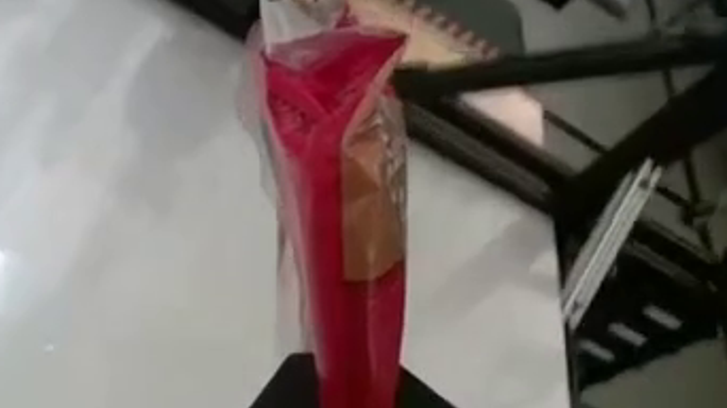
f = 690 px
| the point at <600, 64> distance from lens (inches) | 22.4 |
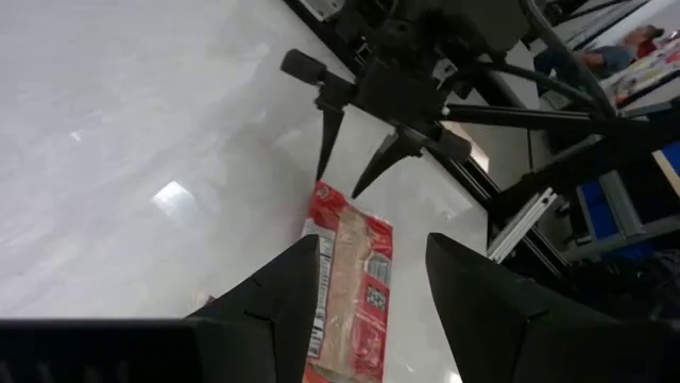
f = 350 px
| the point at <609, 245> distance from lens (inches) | 87.6 |
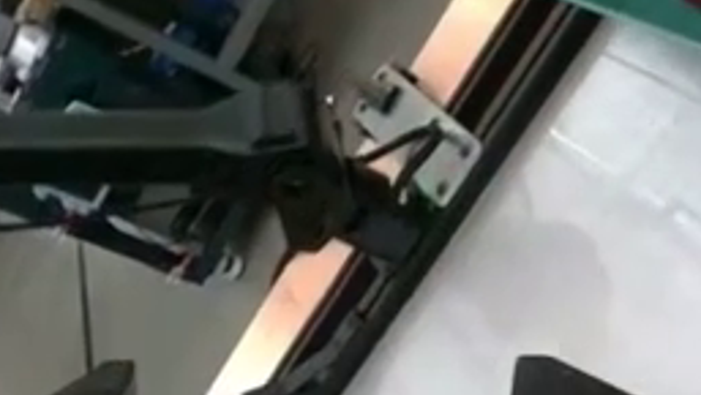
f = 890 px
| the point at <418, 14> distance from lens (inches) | 100.3 |
